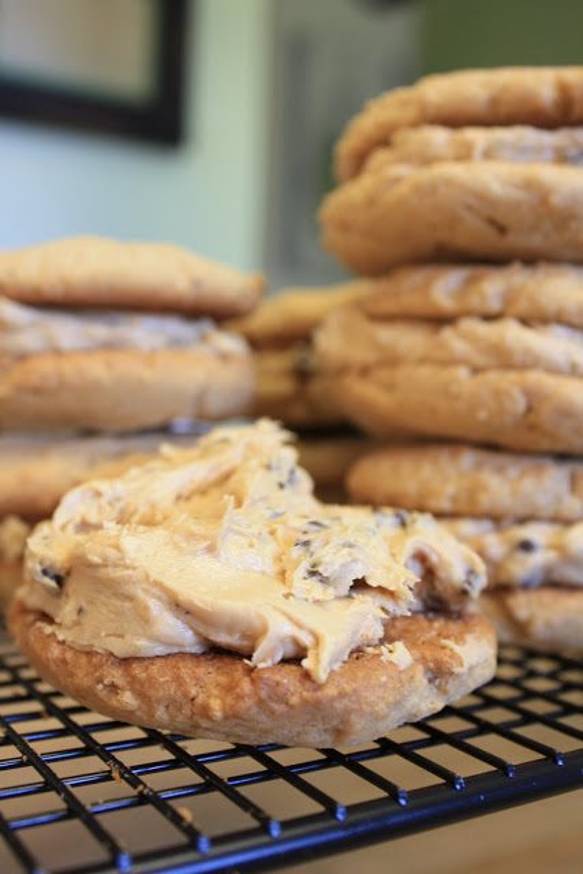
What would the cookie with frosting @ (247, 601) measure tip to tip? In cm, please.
7.4 cm, roughly.

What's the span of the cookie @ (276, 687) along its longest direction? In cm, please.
Somewhere around 6.7 cm.

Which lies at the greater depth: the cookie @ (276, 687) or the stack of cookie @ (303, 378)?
The stack of cookie lies farther out.

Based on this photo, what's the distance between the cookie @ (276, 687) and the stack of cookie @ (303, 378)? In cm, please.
The distance is about 13.0 cm.

